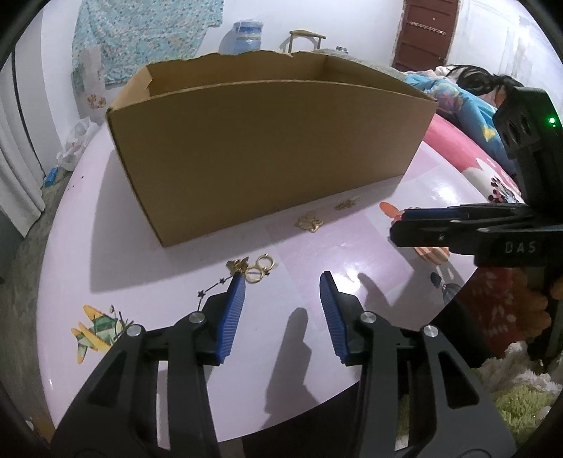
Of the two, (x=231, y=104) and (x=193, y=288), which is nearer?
(x=231, y=104)

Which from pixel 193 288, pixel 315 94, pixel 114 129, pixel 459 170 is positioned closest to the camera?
pixel 114 129

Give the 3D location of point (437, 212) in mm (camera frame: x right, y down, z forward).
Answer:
(124, -9, 142)

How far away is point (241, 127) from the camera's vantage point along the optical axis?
0.355ft

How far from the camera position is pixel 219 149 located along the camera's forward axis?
113mm

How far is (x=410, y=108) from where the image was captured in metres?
0.154

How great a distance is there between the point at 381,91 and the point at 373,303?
6.19 inches

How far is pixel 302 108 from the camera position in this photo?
115 millimetres

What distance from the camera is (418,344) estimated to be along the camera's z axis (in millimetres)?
60

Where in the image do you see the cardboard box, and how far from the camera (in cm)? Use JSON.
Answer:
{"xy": [267, 148], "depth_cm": 12.8}

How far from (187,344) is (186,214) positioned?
9.7 cm

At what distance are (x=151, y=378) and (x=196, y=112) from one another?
0.116m

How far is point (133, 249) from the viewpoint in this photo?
0.146m

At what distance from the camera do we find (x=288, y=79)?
0.293 metres

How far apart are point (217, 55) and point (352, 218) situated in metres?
0.274

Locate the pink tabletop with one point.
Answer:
(140, 218)

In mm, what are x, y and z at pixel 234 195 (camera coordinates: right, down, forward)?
(-34, -20, 147)

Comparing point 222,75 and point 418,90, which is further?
point 222,75

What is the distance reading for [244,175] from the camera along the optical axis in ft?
0.450
